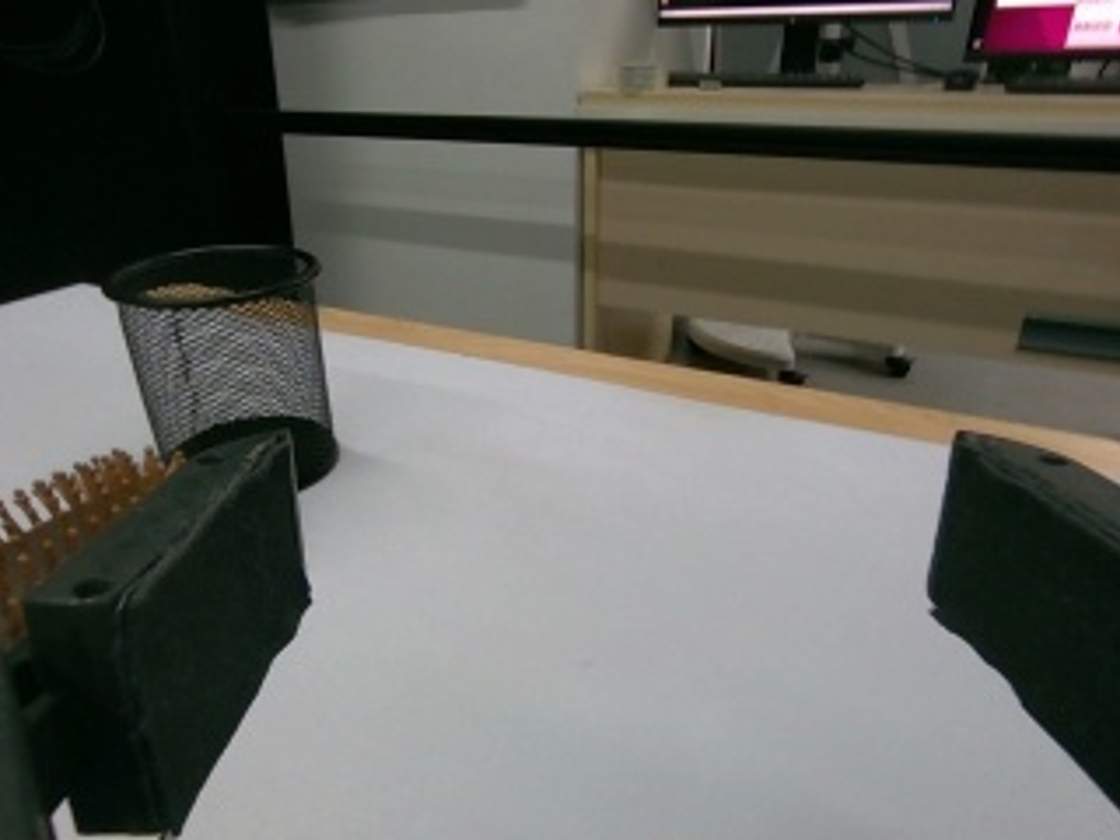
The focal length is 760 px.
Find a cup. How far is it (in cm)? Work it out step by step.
Pixel: (218, 306)
Opposite edges: (137, 380), (321, 359)
Apparent size = √((321 − 137)² + (380 − 359)²) = 185 px
True size ≈ 7.7 cm
Distance from the camera = focal length × true size ÷ apparent size = 760 × 7.7 ÷ 185 = 31.6 cm
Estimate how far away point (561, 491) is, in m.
0.35
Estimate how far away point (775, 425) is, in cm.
41.5
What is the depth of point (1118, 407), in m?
1.82
